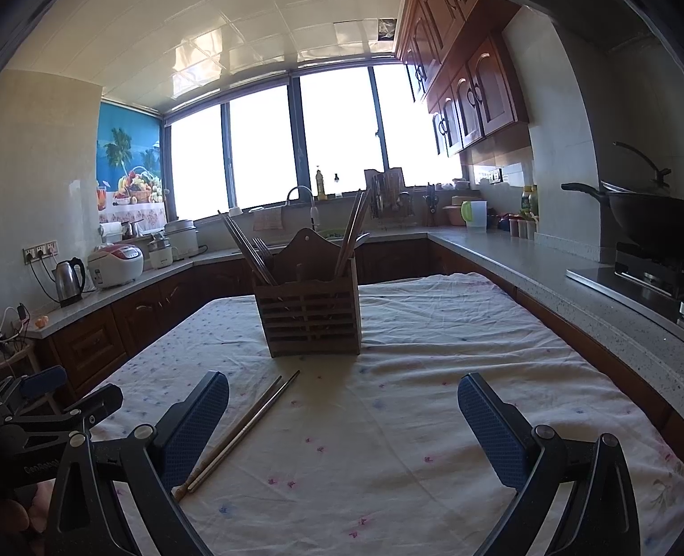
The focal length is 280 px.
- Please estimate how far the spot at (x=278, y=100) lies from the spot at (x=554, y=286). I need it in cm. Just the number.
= 239
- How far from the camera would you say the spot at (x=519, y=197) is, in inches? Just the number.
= 49
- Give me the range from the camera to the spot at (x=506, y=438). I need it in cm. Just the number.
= 6
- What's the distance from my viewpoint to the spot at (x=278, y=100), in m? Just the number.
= 1.97
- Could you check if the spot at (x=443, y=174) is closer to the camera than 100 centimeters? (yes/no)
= No.
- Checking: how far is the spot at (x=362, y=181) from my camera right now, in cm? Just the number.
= 206
